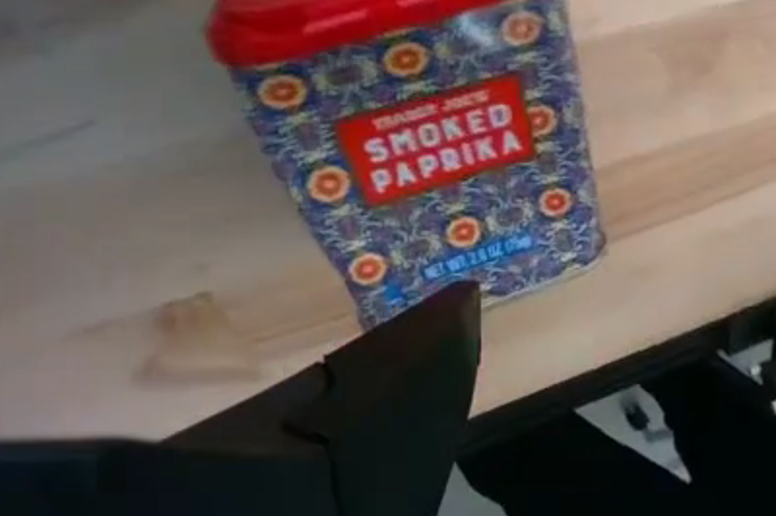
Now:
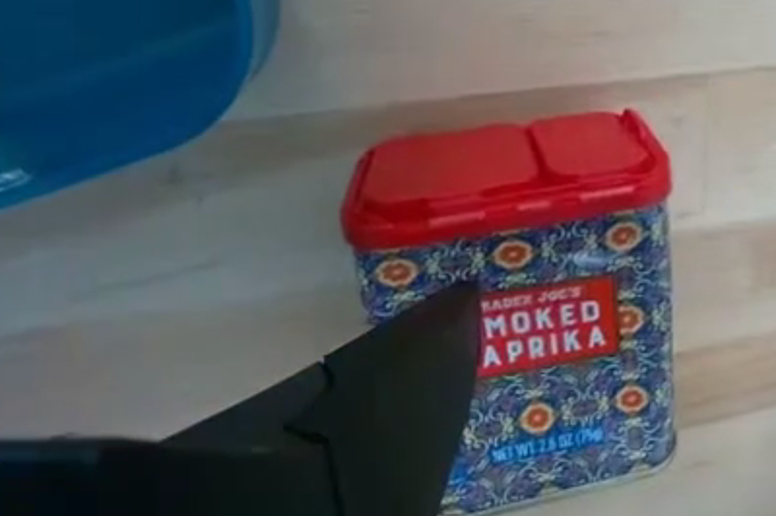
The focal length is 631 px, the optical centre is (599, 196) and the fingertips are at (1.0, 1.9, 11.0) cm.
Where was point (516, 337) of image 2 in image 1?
[427, 151]
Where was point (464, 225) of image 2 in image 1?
[344, 29]
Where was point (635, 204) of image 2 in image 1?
out of view
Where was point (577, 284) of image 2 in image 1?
[480, 87]
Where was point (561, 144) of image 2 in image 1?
out of view
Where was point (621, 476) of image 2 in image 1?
[555, 277]
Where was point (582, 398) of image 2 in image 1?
[505, 207]
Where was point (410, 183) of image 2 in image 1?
out of view
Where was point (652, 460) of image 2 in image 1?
[583, 259]
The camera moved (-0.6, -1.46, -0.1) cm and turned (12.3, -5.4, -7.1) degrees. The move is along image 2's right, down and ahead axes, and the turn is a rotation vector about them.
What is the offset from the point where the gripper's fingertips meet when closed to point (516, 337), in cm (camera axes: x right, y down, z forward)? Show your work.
Match in image 1: (427, 151)
Lens distortion: small
Corrected for the turn = (427, 151) rotated by (-12.3, 5.4, 7.1) degrees = (487, 269)
Disparity in y = 269 − 337 = -68 px
Pixels from centre = 269 − 196 = 73 px
Depth = (focal length × move down − pixels from centre × move ahead) ÷ disparity = (631 × (-1.46) − 73 × (-0.1)) ÷ (-68) = (-921.26 − (-7.3)) ÷ (-68) = -913.96 ÷ (-68) = 13.4 cm
Right of the camera = (x − centre x) × depth ÷ focal length = (516 − 599) × 13.4 ÷ 631 = -1.8 cm
Down from the camera = (y − centre y) × depth ÷ focal length = (337 − 196) × 13.4 ÷ 631 = 3.0 cm
From the fingertips = (right, down, depth) − fingertips = (-1.8, 3.0, 13.4) − (1.0, 1.9, 11.0) = (-2.8, 1.1, 2.4) cm
Between the fingers? no
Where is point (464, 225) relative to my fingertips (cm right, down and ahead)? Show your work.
Match in image 1: (344, 29)
Lens distortion: small
Corrected for the turn = (344, 29) rotated by (-12.3, 5.4, 7.1) degrees = (431, 146)
Disparity in y = 146 − 225 = -79 px
Pixels from centre = 146 − 196 = -50 px
Depth = (focal length × move down − pixels from centre × move ahead) ÷ disparity = (631 × (-1.46) − (-50) × (-0.1)) ÷ (-79) = (-921.26 − 5) ÷ (-79) = -926.26 ÷ (-79) = 11.7 cm
Right of the camera = (x − centre x) × depth ÷ focal length = (464 − 599) × 11.7 ÷ 631 = -2.5 cm
Down from the camera = (y − centre y) × depth ÷ focal length = (225 − 196) × 11.7 ÷ 631 = 0.5 cm
From the fingertips = (right, down, depth) − fingertips = (-2.5, 0.5, 11.7) − (1.0, 1.9, 11.0) = (-3.5, -1.4, 0.7) cm
Between the fingers? maybe
